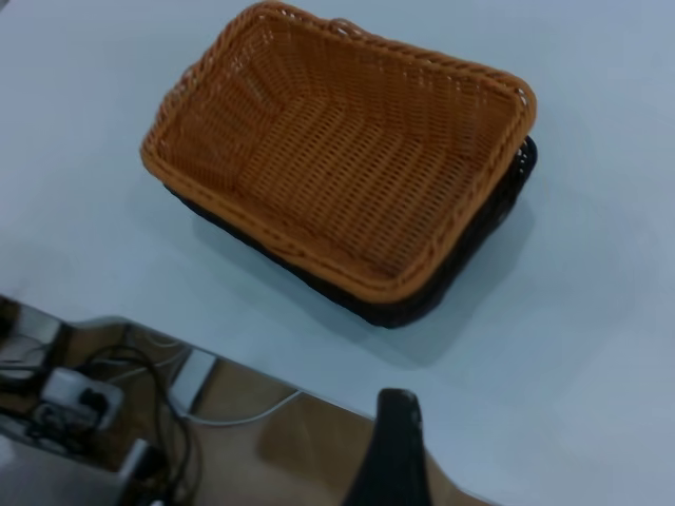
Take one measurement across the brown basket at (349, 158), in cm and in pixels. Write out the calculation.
True span ≈ 20.3 cm
Edge pixels: (269, 258), (407, 45)
Apparent span = sqrt((407 - 269)^2 + (258 - 45)^2) = 254 px
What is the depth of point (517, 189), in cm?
49.0
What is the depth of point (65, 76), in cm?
80.3
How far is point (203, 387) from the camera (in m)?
1.475
